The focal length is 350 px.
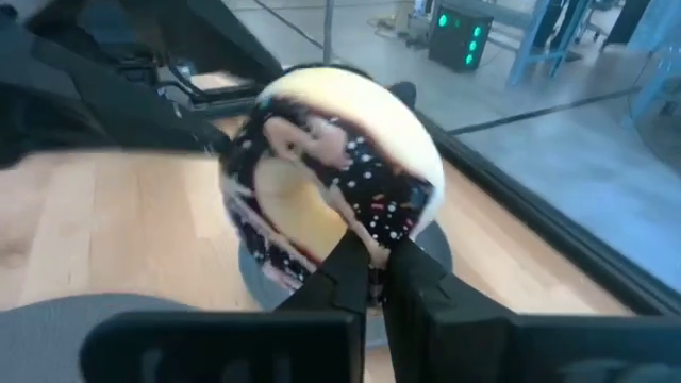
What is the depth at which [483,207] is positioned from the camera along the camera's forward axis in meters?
0.405

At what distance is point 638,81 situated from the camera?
9.881 feet

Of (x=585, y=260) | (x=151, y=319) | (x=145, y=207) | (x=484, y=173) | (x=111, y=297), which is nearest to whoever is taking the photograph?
(x=151, y=319)

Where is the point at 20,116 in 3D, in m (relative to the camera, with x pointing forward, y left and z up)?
(0.108, 0.101, 0.024)

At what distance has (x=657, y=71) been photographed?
2631 mm

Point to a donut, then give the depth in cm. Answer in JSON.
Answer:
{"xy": [331, 175], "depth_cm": 8.7}

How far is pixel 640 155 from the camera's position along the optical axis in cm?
221.6

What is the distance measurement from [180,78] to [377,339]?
466 mm

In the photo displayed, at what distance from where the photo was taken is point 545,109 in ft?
9.163

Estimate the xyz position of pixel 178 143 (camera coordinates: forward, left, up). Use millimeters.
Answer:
(103, 49, 15)

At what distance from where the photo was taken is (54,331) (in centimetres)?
25.9

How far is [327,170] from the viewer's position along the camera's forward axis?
0.087m

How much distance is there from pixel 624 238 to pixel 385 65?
100.66 inches

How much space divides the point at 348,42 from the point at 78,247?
4.140 m

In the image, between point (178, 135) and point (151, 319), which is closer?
point (151, 319)

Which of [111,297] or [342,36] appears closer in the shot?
[111,297]

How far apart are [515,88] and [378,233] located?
142.33 inches

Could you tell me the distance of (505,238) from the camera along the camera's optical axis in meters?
0.367
